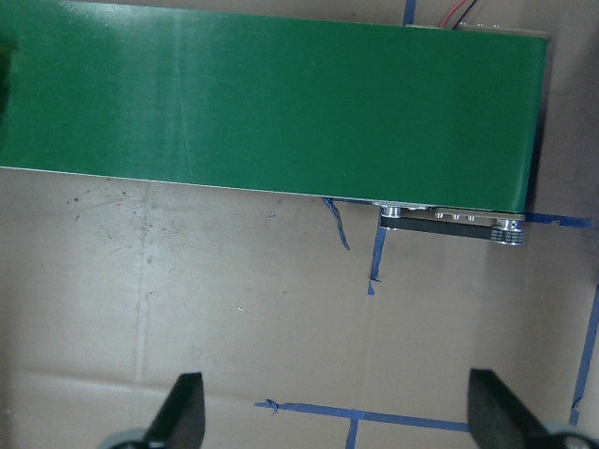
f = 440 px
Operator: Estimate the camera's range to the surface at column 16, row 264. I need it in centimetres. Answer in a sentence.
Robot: The depth at the surface at column 16, row 264 is 48.1 cm.
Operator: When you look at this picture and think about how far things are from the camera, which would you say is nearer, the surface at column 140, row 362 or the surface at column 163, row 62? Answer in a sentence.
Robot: Between the surface at column 140, row 362 and the surface at column 163, row 62, the one closer to the camera is the surface at column 163, row 62.
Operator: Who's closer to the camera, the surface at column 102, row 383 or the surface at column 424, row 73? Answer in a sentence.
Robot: Depth-wise, of the surface at column 102, row 383 and the surface at column 424, row 73, the nearer is the surface at column 424, row 73.
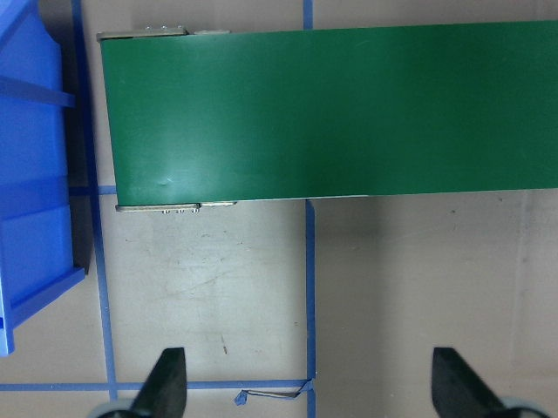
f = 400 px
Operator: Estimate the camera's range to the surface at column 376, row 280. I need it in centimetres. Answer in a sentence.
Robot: The depth at the surface at column 376, row 280 is 46.7 cm.
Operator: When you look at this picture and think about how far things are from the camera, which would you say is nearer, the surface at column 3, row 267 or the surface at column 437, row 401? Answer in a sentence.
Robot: Between the surface at column 3, row 267 and the surface at column 437, row 401, the one closer to the camera is the surface at column 437, row 401.
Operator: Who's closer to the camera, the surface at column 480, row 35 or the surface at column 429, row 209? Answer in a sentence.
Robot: Depth-wise, of the surface at column 480, row 35 and the surface at column 429, row 209, the nearer is the surface at column 480, row 35.
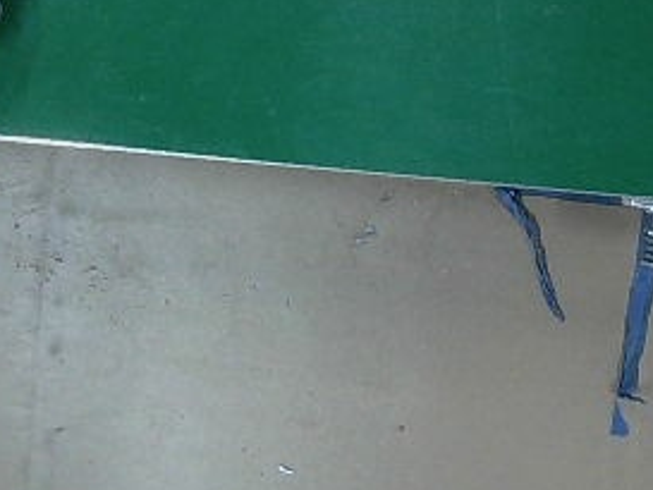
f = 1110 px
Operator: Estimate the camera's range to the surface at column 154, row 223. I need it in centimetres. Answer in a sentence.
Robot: The depth at the surface at column 154, row 223 is 47.8 cm.
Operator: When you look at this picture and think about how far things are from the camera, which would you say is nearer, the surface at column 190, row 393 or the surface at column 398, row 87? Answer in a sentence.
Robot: Between the surface at column 190, row 393 and the surface at column 398, row 87, the one closer to the camera is the surface at column 398, row 87.
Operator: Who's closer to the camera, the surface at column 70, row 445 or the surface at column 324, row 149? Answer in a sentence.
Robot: Depth-wise, of the surface at column 70, row 445 and the surface at column 324, row 149, the nearer is the surface at column 324, row 149.
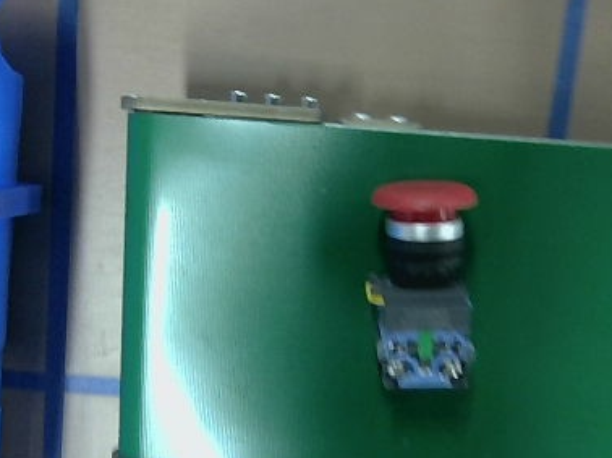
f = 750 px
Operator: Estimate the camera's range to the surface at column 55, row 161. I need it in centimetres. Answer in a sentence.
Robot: The depth at the surface at column 55, row 161 is 37.9 cm.
